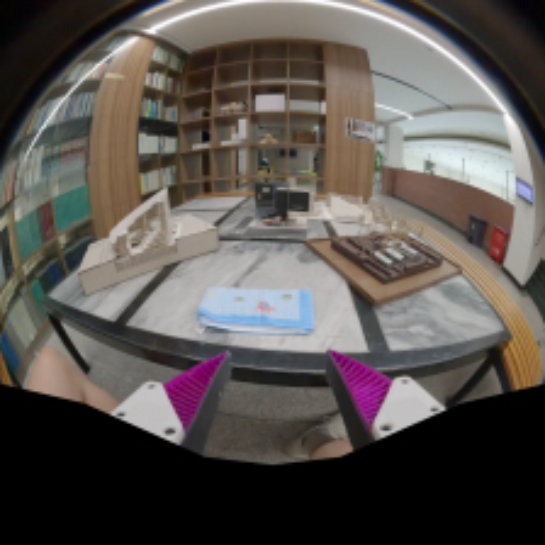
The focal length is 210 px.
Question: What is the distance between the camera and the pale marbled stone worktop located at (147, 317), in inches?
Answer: 17.4

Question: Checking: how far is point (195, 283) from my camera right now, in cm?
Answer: 58.1

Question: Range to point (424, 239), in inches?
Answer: 40.9

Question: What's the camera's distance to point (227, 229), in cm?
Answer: 99.8

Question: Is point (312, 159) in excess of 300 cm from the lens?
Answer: Yep.

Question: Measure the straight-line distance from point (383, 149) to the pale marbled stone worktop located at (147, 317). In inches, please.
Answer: 308.7

